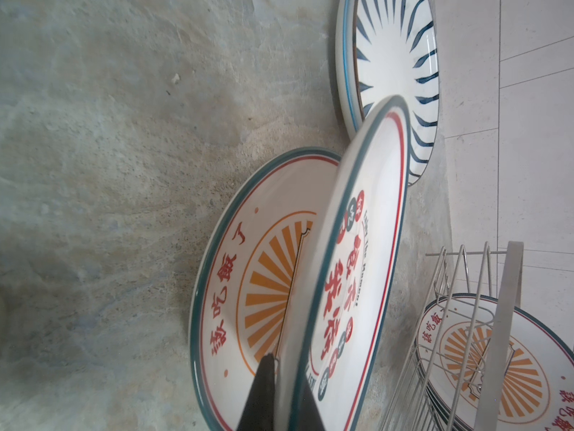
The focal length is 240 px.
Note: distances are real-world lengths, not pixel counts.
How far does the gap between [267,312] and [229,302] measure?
0.031 meters

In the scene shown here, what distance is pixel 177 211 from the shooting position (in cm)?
12.3

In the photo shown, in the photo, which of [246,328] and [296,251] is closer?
[246,328]

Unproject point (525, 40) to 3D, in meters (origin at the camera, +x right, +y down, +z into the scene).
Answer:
(0.348, -0.238, 0.385)

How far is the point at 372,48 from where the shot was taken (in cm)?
22.7

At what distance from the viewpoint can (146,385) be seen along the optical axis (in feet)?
0.371

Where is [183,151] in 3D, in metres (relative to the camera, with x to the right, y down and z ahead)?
(-0.055, -0.031, 0.125)

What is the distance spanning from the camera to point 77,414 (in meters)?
0.094

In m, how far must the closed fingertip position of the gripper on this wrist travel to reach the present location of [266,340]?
0.066

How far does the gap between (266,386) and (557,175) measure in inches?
23.21

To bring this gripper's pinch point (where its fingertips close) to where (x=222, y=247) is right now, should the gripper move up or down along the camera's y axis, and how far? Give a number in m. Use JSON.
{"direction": "up", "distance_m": 0.039}

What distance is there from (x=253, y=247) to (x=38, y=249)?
9.4 cm

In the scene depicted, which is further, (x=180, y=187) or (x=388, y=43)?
(x=388, y=43)

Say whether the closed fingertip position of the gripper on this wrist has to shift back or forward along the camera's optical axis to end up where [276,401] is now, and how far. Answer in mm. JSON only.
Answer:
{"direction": "back", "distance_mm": 26}

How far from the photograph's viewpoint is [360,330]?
20.0 centimetres

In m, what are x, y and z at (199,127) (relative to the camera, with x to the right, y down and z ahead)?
(-0.048, -0.044, 0.131)

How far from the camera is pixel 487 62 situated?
419 millimetres

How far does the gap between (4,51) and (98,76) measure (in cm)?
2.6

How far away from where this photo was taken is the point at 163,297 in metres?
0.119

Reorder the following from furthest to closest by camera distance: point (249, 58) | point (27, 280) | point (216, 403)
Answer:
point (249, 58) → point (216, 403) → point (27, 280)

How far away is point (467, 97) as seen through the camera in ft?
1.483

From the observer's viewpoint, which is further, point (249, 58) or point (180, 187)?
point (249, 58)

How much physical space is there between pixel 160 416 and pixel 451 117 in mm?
585

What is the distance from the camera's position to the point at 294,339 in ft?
0.205

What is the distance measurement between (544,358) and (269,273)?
15.58 inches

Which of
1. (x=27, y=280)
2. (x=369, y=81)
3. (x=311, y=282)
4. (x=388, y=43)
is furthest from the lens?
(x=388, y=43)

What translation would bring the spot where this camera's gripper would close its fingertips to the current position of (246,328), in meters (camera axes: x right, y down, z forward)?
(-0.020, 0.008, 0.052)
